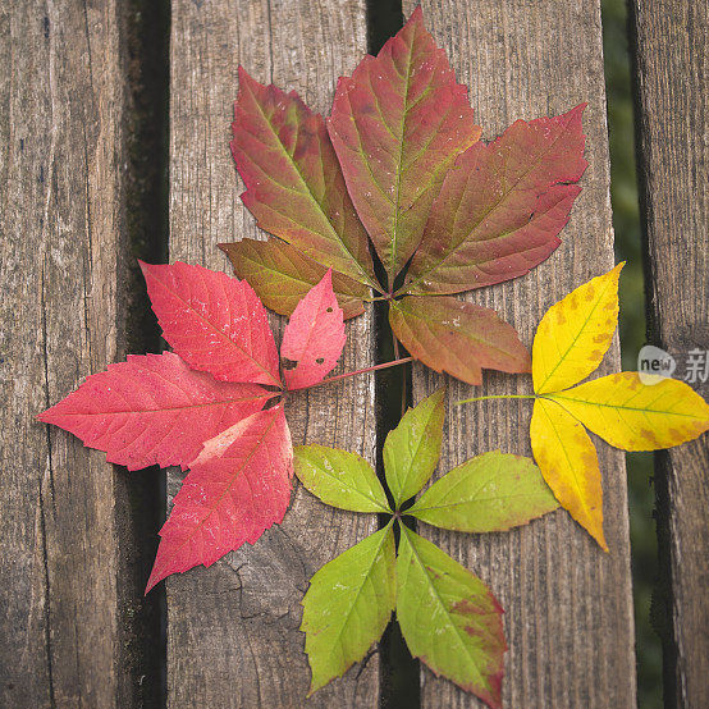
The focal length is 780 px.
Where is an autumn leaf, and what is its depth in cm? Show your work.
Location: (405, 200)
Edge pixels: (233, 131), (545, 256)
Size in the image = sqrt((545 - 233)^2 + (256 - 131)^2) = 336 px
True size ≈ 13.3 cm
Depth = focal length * true size / size in the image = 780 * 13.3 / 336 = 30.9 cm
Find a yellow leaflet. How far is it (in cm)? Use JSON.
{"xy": [640, 411], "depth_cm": 29.2}
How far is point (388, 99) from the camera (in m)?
0.311
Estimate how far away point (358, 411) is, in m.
0.323
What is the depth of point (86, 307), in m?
0.335
